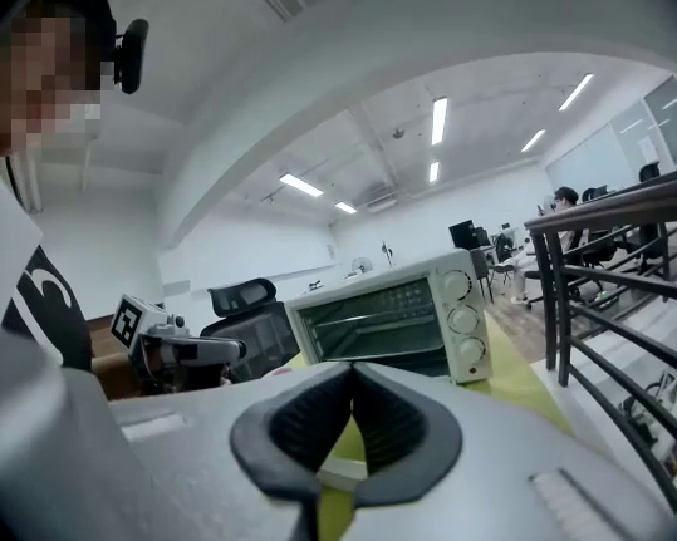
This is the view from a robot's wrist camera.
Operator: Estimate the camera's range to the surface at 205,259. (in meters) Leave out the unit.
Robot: 2.723
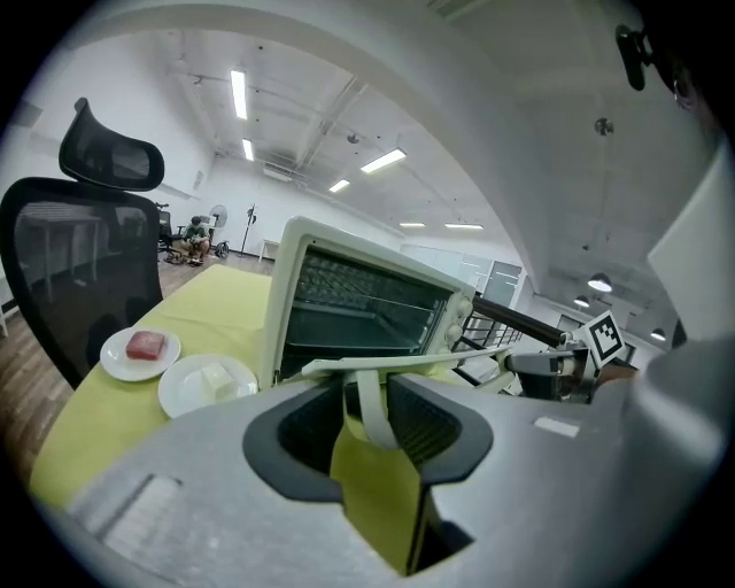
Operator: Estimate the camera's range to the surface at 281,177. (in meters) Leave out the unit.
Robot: 4.436
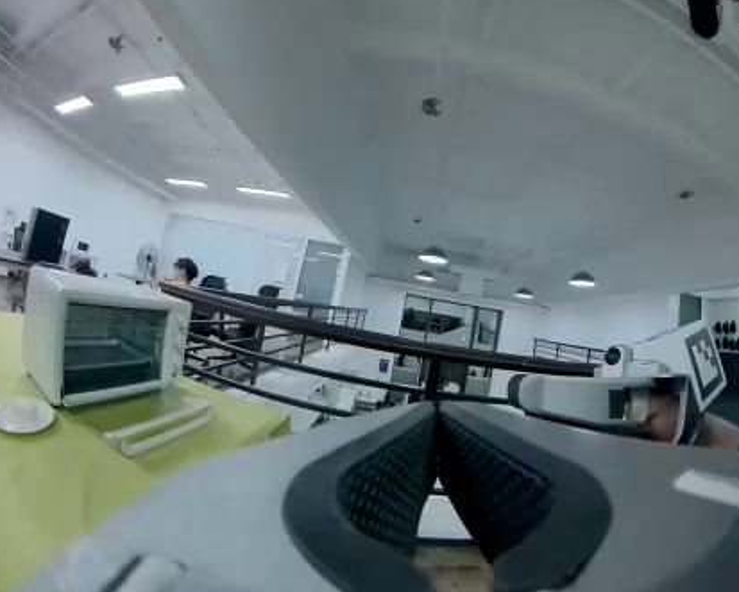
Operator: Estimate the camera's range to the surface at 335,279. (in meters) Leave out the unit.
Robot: 5.960
